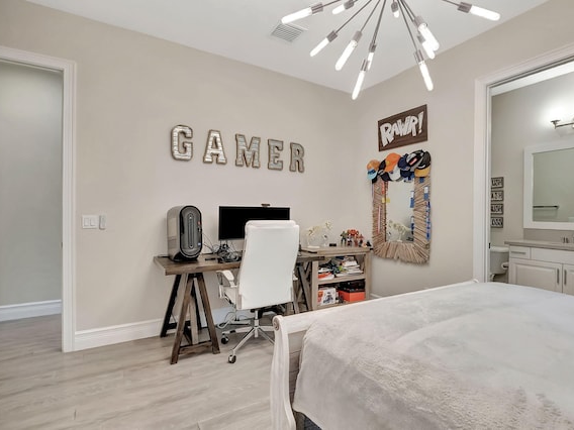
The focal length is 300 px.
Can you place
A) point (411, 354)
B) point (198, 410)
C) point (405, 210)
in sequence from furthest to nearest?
point (405, 210), point (198, 410), point (411, 354)

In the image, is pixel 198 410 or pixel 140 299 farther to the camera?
pixel 140 299

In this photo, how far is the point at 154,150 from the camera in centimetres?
292

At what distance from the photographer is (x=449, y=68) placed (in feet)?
9.75

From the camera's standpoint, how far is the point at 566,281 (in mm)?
2794

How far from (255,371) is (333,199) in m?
2.38

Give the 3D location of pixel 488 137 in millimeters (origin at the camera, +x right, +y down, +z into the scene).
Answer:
(1840, -706, 2737)

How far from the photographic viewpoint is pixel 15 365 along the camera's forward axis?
91.8 inches

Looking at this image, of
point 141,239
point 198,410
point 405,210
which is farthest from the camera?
point 405,210

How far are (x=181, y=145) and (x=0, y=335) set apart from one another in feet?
7.99

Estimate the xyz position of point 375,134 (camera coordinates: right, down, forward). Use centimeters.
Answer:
(112, -101, 380)

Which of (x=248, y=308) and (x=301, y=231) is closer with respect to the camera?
(x=248, y=308)

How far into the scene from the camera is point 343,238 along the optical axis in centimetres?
392

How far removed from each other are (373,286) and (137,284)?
8.70 feet

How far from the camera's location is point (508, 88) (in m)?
3.38

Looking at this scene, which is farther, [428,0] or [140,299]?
[140,299]

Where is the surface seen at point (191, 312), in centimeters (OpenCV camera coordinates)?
(-82, 84, 265)

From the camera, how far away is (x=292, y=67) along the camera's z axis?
3.44 m

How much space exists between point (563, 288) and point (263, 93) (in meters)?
3.60

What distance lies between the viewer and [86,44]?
8.67ft

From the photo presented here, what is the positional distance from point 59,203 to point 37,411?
2590 mm

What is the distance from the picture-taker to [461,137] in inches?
113

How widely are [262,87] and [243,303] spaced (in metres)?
2.40
